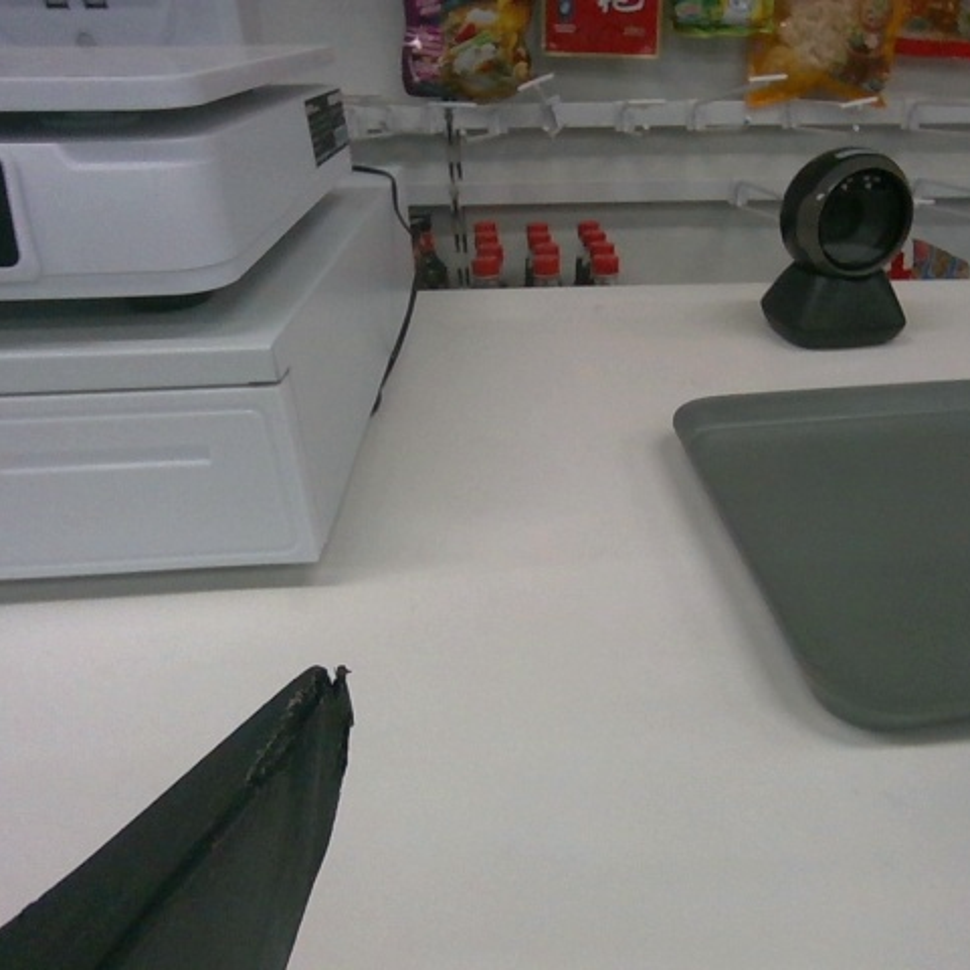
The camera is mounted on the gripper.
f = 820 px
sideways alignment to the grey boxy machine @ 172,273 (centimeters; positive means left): 15.9
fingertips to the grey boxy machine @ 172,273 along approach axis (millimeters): 222
